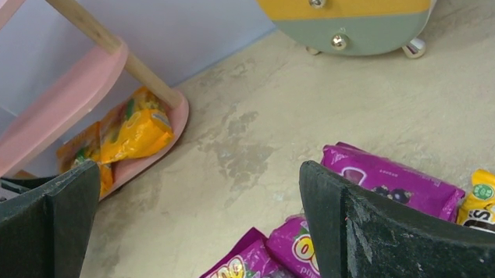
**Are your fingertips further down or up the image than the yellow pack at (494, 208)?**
up

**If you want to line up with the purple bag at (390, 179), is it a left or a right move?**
right

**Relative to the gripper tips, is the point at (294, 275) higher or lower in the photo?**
lower

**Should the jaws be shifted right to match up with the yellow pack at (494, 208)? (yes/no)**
yes

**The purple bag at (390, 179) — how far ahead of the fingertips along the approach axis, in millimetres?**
roughly 76 mm

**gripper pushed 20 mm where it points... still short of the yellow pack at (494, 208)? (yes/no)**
yes

